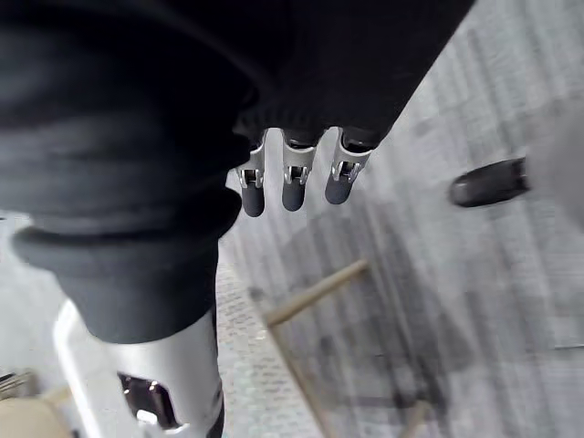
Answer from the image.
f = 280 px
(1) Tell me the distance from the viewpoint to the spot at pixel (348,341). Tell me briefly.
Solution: Its depth is about 29.5 inches.
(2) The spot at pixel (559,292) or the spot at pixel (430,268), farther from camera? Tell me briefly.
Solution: The spot at pixel (430,268) is the more distant one.
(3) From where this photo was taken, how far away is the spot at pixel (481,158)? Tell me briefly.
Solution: It's 20.2 inches away.
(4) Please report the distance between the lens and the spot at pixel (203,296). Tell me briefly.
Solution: Around 3.0 inches.
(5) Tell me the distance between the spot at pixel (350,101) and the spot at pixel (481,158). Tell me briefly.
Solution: 22.6 inches
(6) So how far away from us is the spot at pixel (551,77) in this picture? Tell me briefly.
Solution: 17.2 inches or so.
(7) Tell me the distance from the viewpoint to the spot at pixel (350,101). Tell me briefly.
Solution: Roughly 2.8 inches.
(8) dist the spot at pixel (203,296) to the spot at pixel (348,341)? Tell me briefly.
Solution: Somewhere around 29.9 inches.
